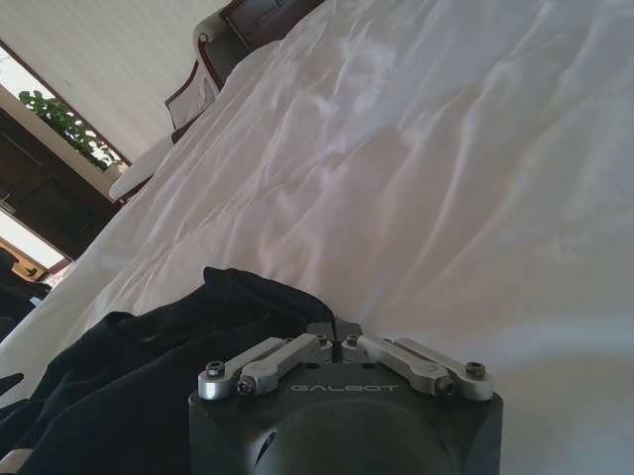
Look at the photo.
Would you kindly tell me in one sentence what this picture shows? The picture shows a robotic gripper pinching some black cloth on top of a rumpled white sheet, with furniture and a leafy green plant in the background.
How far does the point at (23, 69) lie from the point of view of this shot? 381.9 centimeters.
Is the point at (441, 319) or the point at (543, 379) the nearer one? The point at (543, 379).
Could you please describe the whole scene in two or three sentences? A dark gripper with silver linkages is holding a piece of black fabric, which looks like a garment, over a bed or similar surface covered in a wrinkled white sheet. The view is tilted, and in the background there are wooden-framed chairs, a pale wall and some dark wooden furniture or panelling. Green leaves can be seen at the upper left.
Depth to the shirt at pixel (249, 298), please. 26.6 centimeters.
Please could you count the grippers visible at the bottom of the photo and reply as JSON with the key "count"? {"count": 1}
